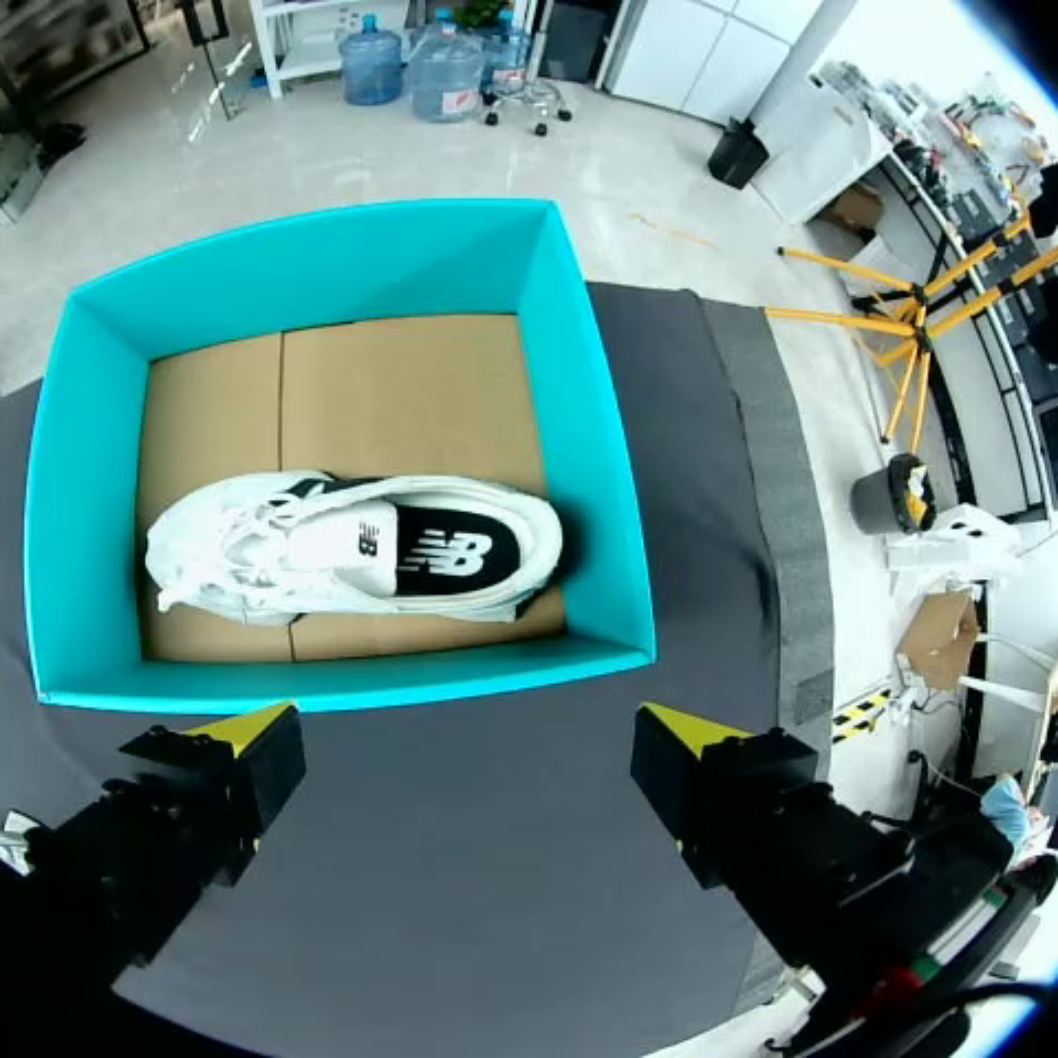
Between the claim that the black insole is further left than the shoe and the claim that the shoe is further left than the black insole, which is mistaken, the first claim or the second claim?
the first claim
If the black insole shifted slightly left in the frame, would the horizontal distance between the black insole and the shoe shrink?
yes
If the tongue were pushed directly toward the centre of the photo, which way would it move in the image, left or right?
right
